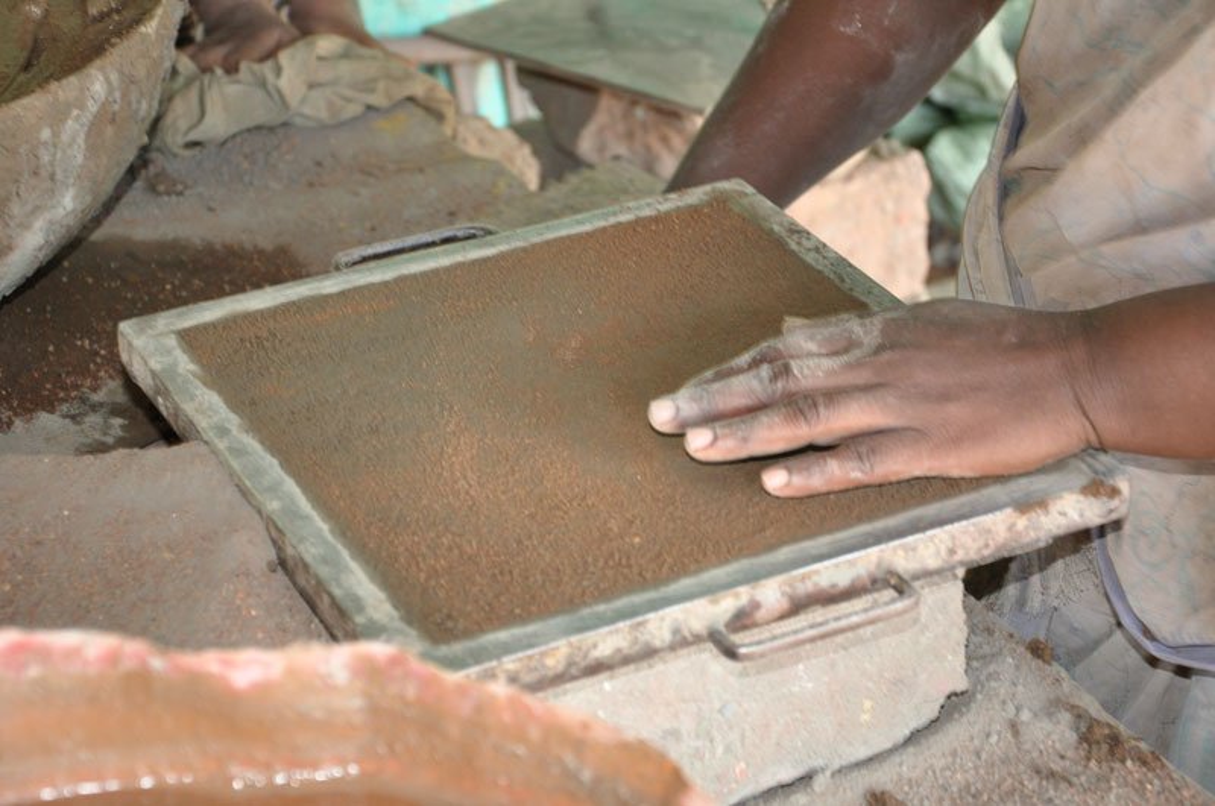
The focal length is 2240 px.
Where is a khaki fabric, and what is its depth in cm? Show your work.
Position in the image: (319, 99)
Edge pixels: (167, 87), (529, 147)
Span in pixels = √((529 − 167)² + (147 − 87)²) = 367 px
Physical span ≈ 27.4 cm
Depth = focal length × physical span ÷ span in pixels = 2240 × 27.4 ÷ 367 = 167.2 cm
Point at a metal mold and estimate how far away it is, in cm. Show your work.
Position in the image: (644, 607)
Edge pixels: (143, 387), (1115, 516)
Span in pixels = √((1115 − 143)² + (516 − 387)²) = 981 px
Physical span ≈ 43.7 cm
Depth = focal length × physical span ÷ span in pixels = 2240 × 43.7 ÷ 981 = 99.8 cm
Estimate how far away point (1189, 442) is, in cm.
108.1
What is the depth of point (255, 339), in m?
1.142
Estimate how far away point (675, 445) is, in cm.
107.0
